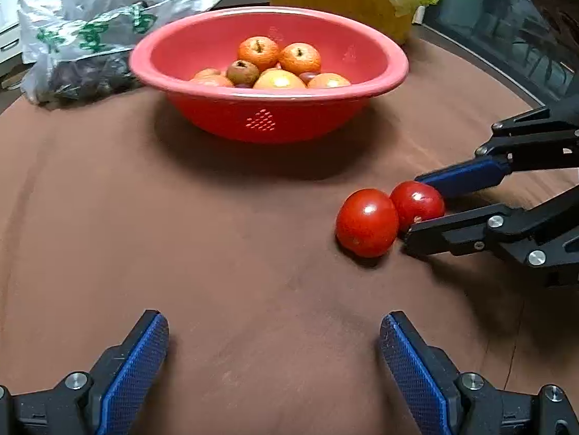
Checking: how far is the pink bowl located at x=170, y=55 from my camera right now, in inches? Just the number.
8.5
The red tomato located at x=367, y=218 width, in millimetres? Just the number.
30
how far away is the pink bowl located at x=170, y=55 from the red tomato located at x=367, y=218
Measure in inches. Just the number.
7.8
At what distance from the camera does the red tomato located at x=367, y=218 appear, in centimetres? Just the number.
14.0
